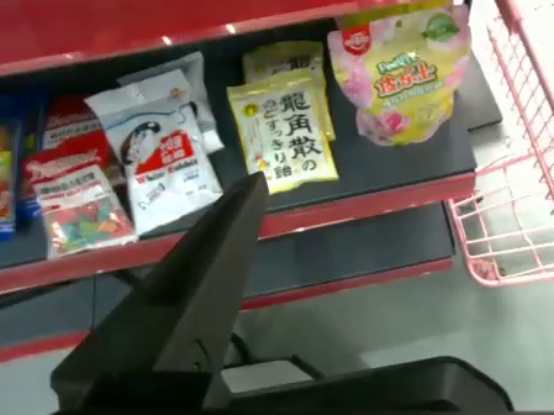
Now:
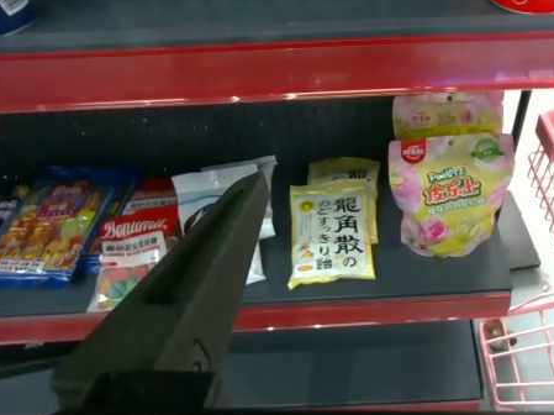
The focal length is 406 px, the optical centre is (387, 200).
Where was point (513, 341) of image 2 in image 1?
[480, 199]
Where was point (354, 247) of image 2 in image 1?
[311, 149]
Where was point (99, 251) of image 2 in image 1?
[33, 194]
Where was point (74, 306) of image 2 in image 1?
[31, 255]
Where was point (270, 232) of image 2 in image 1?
[218, 145]
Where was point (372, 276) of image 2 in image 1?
[335, 176]
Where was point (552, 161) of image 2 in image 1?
[512, 33]
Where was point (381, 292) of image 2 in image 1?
[349, 190]
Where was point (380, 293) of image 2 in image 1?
[348, 191]
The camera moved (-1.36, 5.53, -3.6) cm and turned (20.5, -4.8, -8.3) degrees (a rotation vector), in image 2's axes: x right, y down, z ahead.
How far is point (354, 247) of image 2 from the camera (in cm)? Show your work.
Match in image 1: (311, 149)
Lens distortion: small
With the camera's turn undone = (311, 149) rotated by (-20.5, 4.8, 8.3) degrees = (343, 287)
Disparity in y = 287 - 247 = 40 px
Pixels from centre = 287 - 200 = 87 px
Depth = (focal length × move down - pixels from centre × move ahead) / disparity = (406 × 5.53 - 87 × (-3.6)) / 40 = (2245.18 - (-313.2)) / 40 = 2558.38 / 40 = 64.0 cm
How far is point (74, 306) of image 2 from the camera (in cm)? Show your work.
Match in image 1: (31, 255)
Lens distortion: small
With the camera's turn undone = (31, 255) rotated by (-20.5, 4.8, 8.3) degrees = (44, 353)
Disparity in y = 353 - 306 = 47 px
Pixels from centre = 353 - 200 = 153 px
Depth = (focal length × move down - pixels from centre × move ahead) / disparity = (406 × 5.53 - 153 × (-3.6)) / 47 = (2245.18 - (-550.8)) / 47 = 2795.98 / 47 = 59.5 cm
